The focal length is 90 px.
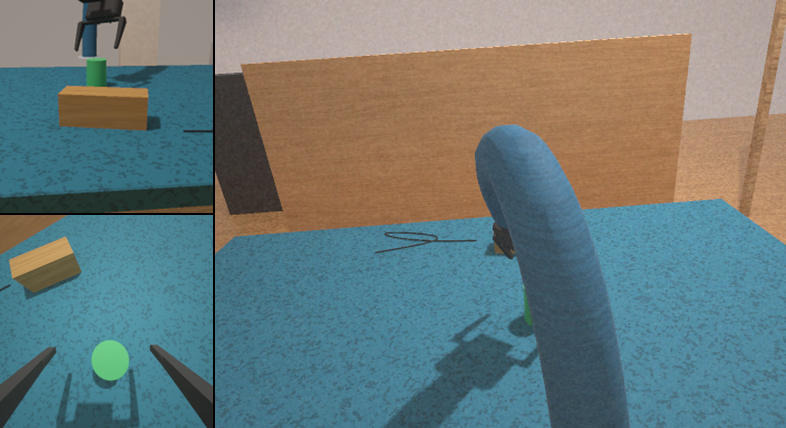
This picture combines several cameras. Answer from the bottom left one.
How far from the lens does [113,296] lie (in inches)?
8.95

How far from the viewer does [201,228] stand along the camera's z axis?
0.261 metres

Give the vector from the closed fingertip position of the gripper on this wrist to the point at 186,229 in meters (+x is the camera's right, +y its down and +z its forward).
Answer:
(0.232, -0.294, 0.160)

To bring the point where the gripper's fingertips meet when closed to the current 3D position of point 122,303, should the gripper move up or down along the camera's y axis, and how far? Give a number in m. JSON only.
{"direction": "up", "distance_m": 0.072}

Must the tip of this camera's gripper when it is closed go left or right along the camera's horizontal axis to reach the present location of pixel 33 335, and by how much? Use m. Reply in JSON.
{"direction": "left", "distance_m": 0.169}

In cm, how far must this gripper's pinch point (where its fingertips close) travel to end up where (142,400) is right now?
14.5

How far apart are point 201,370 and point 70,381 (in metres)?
0.252

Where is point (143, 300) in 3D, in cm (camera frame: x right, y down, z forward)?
(8.7, -5.0, 21.8)

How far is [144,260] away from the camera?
24.8 cm

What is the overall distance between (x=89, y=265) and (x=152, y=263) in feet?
0.553

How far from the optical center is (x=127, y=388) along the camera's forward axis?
0.174 m

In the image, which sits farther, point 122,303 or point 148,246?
point 148,246

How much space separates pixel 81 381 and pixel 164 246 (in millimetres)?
394

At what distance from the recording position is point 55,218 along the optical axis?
535mm

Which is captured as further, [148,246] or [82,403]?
[148,246]

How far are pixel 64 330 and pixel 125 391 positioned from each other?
178 millimetres

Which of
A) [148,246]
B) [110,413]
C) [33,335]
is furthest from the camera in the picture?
[148,246]

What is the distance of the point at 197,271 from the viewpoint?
0.743 ft

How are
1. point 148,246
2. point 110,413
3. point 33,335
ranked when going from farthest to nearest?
point 148,246 → point 33,335 → point 110,413

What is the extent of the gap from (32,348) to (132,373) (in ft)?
0.728

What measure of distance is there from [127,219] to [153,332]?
0.363 meters

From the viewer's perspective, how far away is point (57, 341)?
0.683 feet

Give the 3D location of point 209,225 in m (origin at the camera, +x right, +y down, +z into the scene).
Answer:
(0.291, -0.272, 0.262)

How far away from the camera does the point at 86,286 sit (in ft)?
0.791

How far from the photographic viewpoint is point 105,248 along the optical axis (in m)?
0.271

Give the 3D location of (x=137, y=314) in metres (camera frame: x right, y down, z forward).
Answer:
(0.069, -0.015, 0.210)

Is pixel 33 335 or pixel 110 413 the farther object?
pixel 33 335
